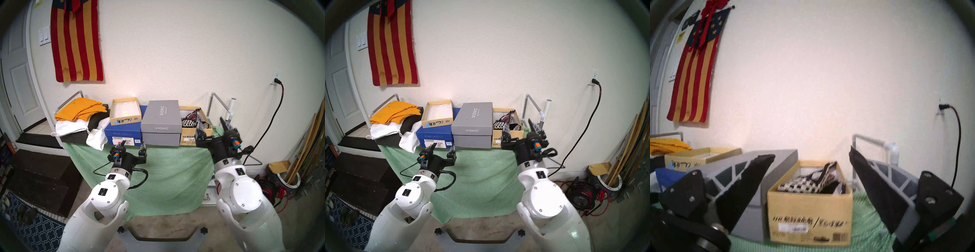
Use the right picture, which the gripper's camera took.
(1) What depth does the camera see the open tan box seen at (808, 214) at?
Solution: The open tan box seen at (808, 214) sits about 18.6 cm away.
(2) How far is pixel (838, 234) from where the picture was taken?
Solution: 17.7 cm.
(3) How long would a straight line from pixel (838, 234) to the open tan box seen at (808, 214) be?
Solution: 6.4 cm or so.
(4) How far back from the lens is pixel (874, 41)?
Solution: 52.3 cm or so.
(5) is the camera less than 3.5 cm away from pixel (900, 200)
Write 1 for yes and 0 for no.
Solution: 0
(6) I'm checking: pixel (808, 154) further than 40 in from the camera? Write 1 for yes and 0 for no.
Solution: 0
